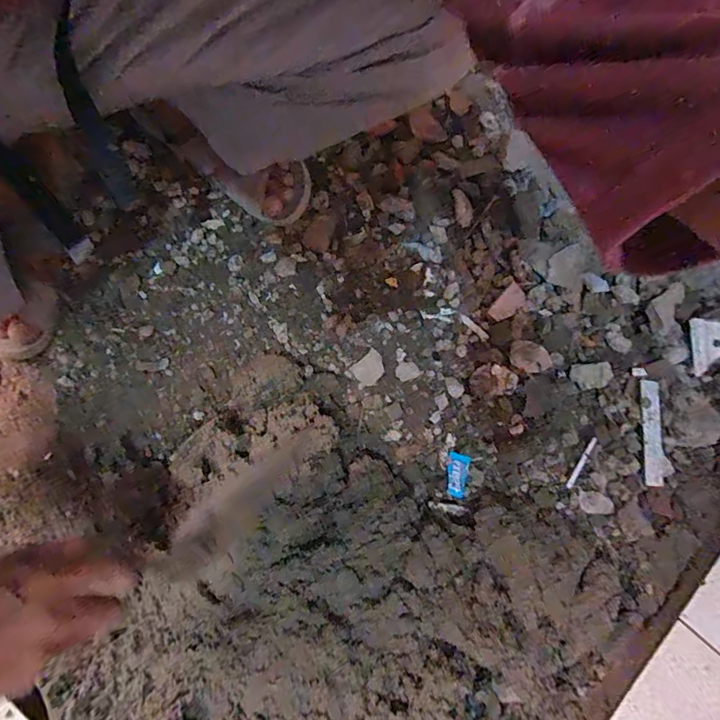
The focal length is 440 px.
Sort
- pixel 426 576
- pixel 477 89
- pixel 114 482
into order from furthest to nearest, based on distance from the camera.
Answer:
pixel 477 89, pixel 114 482, pixel 426 576

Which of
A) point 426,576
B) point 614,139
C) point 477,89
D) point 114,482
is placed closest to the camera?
point 614,139

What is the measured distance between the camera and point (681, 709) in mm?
455

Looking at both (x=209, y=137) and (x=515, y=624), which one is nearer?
(x=515, y=624)

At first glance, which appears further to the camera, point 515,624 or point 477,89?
point 477,89

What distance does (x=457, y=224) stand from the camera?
22.74 inches

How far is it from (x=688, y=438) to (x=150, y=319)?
679 millimetres

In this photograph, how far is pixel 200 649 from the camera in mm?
455

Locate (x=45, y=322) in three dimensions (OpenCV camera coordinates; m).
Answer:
(-0.385, -0.046, 0.542)

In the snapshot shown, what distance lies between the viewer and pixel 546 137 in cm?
17.6

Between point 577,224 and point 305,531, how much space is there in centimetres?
50.4

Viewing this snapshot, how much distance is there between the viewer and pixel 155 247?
1.869 feet

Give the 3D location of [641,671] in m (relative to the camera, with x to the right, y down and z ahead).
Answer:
(0.301, 0.334, 0.475)

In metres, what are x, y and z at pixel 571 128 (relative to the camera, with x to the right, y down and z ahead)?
(0.076, -0.084, 0.160)

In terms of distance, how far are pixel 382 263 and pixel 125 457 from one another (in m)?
0.384

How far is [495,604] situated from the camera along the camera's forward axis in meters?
0.459

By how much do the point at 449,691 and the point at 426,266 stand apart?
0.466 m

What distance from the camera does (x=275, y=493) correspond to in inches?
18.16

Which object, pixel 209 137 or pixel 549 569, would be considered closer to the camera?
pixel 549 569

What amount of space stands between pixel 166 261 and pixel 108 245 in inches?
2.99

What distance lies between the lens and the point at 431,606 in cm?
44.6

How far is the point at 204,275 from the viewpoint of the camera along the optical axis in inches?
22.19

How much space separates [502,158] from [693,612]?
1.883 ft
